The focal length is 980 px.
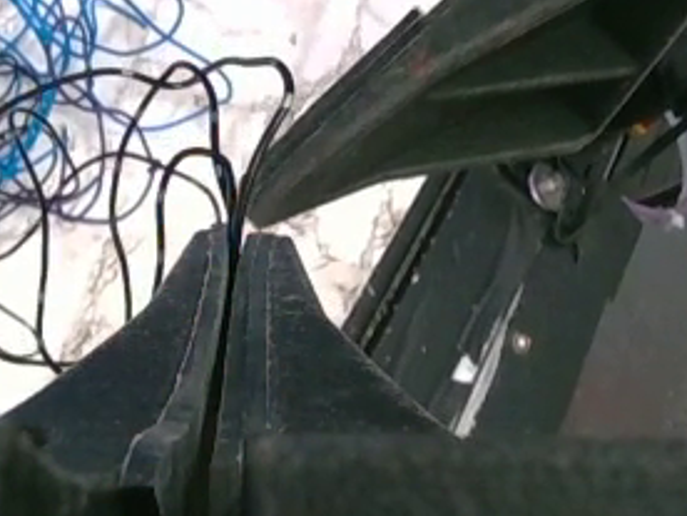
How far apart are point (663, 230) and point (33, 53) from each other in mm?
421

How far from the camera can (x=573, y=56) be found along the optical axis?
18.6cm

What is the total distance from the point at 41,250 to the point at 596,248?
13.62 inches

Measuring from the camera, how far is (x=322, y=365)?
94 millimetres

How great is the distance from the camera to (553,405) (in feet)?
1.829

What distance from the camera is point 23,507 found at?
0.038m

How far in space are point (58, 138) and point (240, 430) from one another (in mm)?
370

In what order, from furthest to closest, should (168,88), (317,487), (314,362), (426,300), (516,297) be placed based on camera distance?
(516,297) > (426,300) > (168,88) > (314,362) > (317,487)

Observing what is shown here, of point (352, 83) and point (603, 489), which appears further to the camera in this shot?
point (352, 83)

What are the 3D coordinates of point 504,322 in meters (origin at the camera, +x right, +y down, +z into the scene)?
(0.088, 0.034, 0.550)

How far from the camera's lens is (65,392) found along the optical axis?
3.38 inches

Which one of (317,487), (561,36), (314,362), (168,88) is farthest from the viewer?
(168,88)

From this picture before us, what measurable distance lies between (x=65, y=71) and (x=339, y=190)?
0.929ft

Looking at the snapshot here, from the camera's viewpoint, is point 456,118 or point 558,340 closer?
point 456,118

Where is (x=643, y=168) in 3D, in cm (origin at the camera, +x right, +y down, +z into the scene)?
(19.3, -5.8, 63.6)

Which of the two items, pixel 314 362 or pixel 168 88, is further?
pixel 168 88

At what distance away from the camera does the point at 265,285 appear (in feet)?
0.384

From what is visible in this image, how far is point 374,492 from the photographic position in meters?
0.034

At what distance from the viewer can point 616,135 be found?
2.028 ft

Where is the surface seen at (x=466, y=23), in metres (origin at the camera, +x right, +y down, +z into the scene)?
(0.021, -0.039, 0.161)

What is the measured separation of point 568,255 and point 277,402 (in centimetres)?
52.7

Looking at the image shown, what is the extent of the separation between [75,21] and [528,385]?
0.308 m

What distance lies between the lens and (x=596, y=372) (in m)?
0.584
